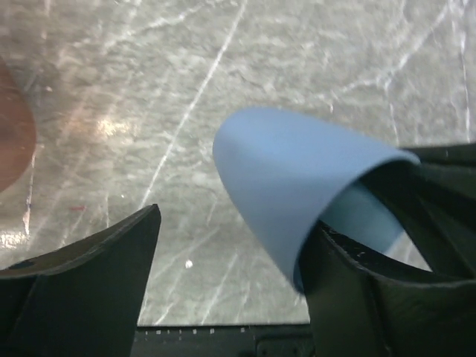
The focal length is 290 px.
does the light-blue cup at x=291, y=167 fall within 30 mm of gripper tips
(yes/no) No
